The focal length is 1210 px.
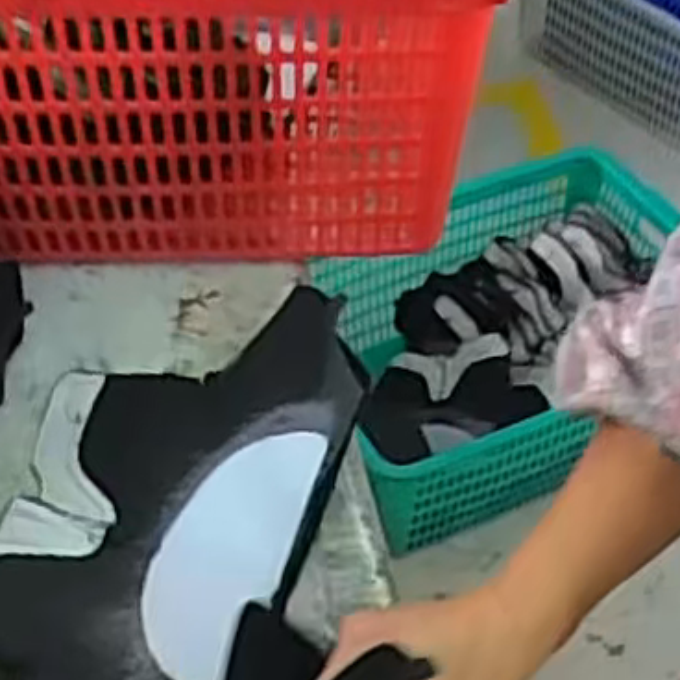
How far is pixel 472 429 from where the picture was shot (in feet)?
5.044

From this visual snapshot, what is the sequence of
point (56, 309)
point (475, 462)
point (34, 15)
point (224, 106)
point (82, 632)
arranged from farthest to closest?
point (475, 462) > point (56, 309) > point (224, 106) > point (34, 15) > point (82, 632)

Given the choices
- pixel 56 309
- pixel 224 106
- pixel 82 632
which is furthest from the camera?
pixel 56 309

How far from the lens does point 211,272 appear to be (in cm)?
85.9

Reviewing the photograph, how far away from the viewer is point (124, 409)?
0.743 metres

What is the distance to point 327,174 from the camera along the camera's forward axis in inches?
31.69

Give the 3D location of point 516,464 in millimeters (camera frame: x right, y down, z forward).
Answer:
(212, 150, 1441)

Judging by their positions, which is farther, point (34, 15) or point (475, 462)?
point (475, 462)

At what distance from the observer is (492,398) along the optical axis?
1.569 meters

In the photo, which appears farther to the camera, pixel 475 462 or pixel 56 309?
pixel 475 462

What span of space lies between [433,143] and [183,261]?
19.5 cm

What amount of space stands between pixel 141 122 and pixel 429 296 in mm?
923

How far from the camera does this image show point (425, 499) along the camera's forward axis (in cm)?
140.9

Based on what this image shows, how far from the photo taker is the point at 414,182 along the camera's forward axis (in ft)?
2.685

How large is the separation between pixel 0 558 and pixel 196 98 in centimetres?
29.4

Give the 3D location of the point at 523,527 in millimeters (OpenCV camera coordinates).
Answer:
(238, 242, 1541)

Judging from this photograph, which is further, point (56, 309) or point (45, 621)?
point (56, 309)

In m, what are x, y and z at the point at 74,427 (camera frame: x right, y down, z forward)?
(-0.163, 0.055, 0.750)

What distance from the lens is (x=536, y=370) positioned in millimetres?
1554

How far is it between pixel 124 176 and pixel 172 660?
1.040ft

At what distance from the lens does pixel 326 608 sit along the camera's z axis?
0.685 m

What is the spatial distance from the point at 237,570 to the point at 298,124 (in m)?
0.280

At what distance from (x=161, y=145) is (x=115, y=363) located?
0.142 metres
